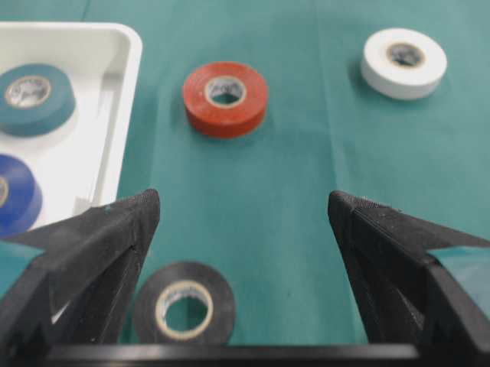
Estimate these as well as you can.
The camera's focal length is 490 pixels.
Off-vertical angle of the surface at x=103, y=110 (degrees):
89
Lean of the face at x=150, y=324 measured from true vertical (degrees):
88
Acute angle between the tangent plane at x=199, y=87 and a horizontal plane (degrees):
0
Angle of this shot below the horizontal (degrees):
57
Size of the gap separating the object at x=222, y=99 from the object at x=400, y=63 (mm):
95
